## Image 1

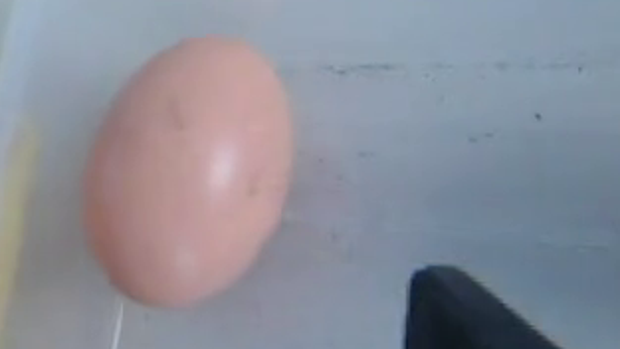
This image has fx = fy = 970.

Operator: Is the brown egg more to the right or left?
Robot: left
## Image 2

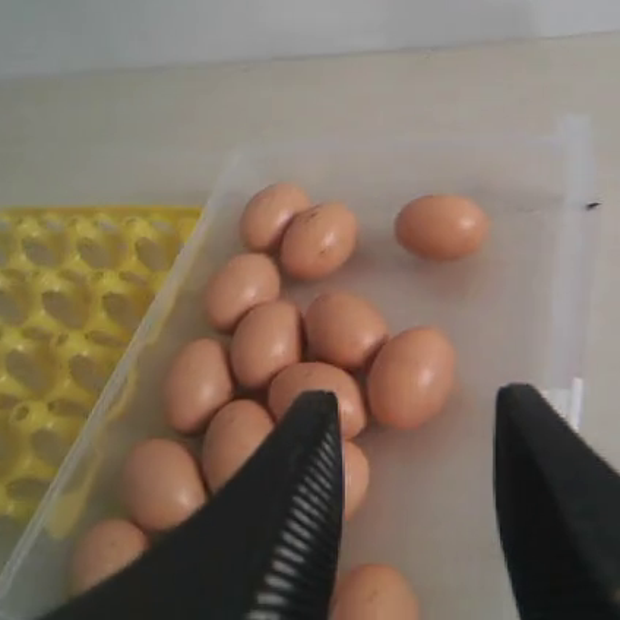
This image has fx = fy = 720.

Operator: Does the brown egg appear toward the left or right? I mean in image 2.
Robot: right
